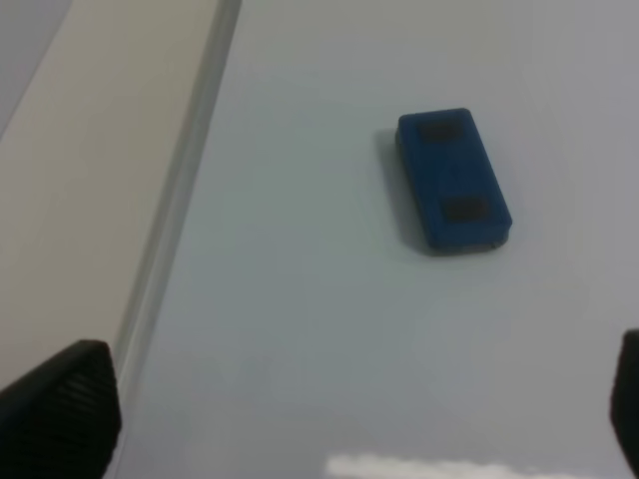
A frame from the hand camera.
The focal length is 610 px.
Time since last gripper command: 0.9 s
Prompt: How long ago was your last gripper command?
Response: My last gripper command was 0.9 s ago.

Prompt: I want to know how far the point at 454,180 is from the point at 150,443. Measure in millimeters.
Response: 261 millimetres

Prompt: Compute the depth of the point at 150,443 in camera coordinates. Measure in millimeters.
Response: 355 millimetres

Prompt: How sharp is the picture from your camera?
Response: The picture is somewhat soft, with little fine detail visible.

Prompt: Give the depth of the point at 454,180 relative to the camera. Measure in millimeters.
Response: 427 millimetres

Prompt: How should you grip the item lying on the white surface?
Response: Close your fingers gently across its narrower width, near the middle, and lift it straight up.

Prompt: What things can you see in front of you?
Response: I can see a dark blue rectangular block with two darker patches, a pale flat surface with a grey strip along its left side, and dark gripper fingers at the edges.

